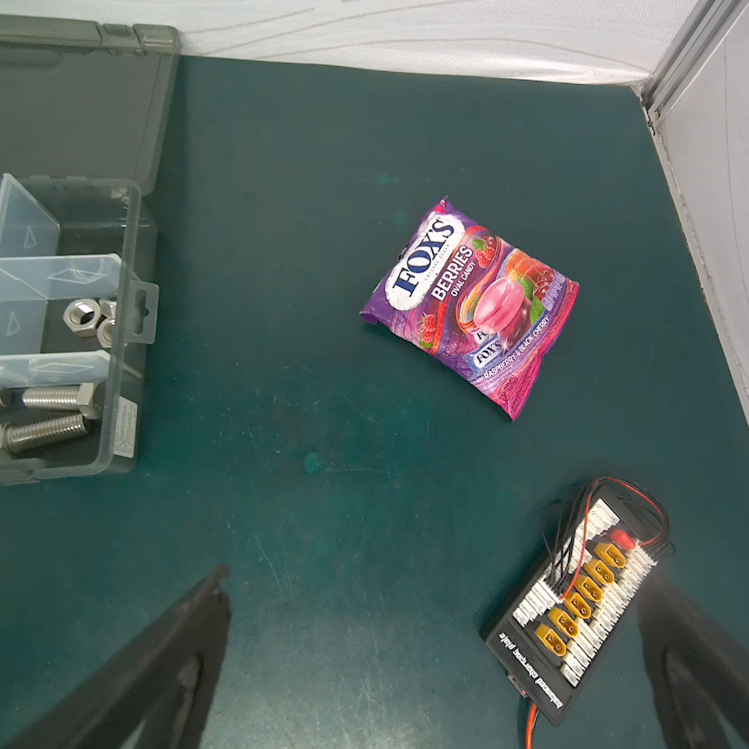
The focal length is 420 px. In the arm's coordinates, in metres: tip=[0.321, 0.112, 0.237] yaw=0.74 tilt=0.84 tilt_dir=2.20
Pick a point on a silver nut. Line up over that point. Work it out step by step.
Silver nut: at (83, 313)
Spot straight below the gripper: (391, 554)
Error right in the picture ≈ -0.235 m
Error up in the picture ≈ 0.158 m
Picture right, in the arm's axes = (cos(yaw), sin(yaw)) = (cos(0.74), sin(0.74)) = (0.738, 0.674)
Picture up, in the arm's axes = (-sin(yaw), cos(yaw)) = (-0.674, 0.738)
Move = error right · picture right + error up · picture up = -0.235 · (0.738, 0.674) + 0.158 · (-0.674, 0.738) = (-0.280, -0.042) m
Goal = tip + move = (0.321, 0.112) + (-0.280, -0.042) = (0.041, 0.070) m
Length of the move = √((-0.280)² + (-0.042)²) = 0.283 m
Lined up before the move (within 0.02 m)? 0.283 ≥ 0.02, so no
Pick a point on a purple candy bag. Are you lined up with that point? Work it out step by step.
Purple candy bag: at (465, 298)
Spot straight below the gripper: (391, 554)
Error right in the picture ≈ 0.053 m
Error up in the picture ≈ 0.180 m
Picture right, in the arm's axes = (cos(yaw), sin(yaw)) = (cos(0.74), sin(0.74)) = (0.738, 0.674)
Picture up, in the arm's axes = (-sin(yaw), cos(yaw)) = (-0.674, 0.738)
Move = error right · picture right + error up · picture up = 0.053 · (0.738, 0.674) + 0.180 · (-0.674, 0.738) = (-0.082, 0.169) m
Goal = tip + move = (0.321, 0.112) + (-0.082, 0.169) = (0.239, 0.281) m
Length of the move = √((-0.082)² + 0.169²) = 0.188 m
Lined up (within 0.02 m)? 0.188 ≥ 0.02, so no
